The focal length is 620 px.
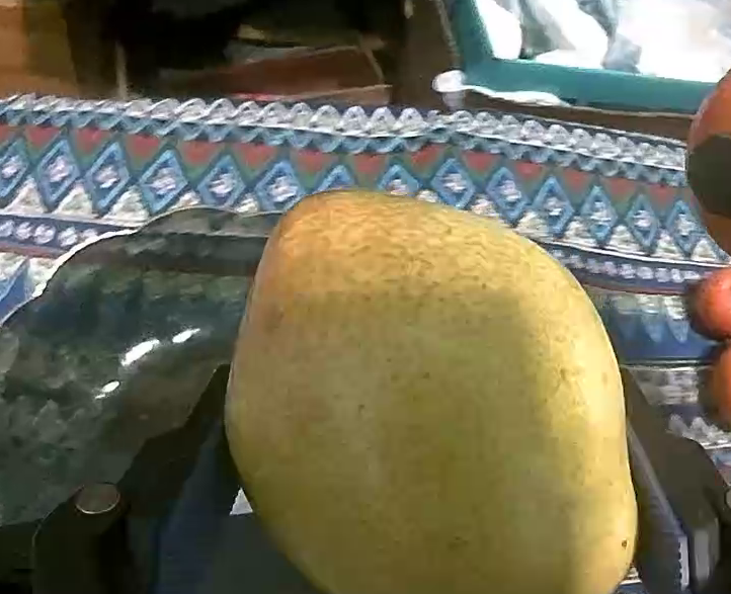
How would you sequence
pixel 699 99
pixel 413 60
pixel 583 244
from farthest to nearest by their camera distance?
pixel 413 60, pixel 699 99, pixel 583 244

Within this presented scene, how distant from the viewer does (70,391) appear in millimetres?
297

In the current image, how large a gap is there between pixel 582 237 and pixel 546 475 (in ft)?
1.08

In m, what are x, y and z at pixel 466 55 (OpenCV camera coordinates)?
(0.089, -0.217, 0.523)

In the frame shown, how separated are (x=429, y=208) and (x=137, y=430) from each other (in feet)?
0.81

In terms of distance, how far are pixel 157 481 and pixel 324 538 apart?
0.03 meters

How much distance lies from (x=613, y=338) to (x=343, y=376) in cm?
30.6

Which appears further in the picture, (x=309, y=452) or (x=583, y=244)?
(x=583, y=244)

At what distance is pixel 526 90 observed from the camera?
1.679ft

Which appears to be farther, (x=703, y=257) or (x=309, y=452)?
(x=703, y=257)

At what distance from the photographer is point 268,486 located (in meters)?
0.09

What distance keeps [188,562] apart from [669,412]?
0.33 m

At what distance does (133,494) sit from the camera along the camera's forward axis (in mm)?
81

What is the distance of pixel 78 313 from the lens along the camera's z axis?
12.01 inches

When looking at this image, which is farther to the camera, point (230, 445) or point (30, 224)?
point (30, 224)

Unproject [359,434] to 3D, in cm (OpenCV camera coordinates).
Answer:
(-0.1, 1.8, 7.8)

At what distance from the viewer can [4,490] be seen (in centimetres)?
26.6

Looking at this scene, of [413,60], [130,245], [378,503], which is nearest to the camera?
[378,503]

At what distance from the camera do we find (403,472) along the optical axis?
0.07 metres

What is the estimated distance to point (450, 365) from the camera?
8.1 cm

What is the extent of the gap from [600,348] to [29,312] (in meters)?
0.30

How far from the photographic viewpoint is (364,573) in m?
0.08

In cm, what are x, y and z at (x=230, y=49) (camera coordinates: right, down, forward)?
(-19.2, -33.6, 79.4)
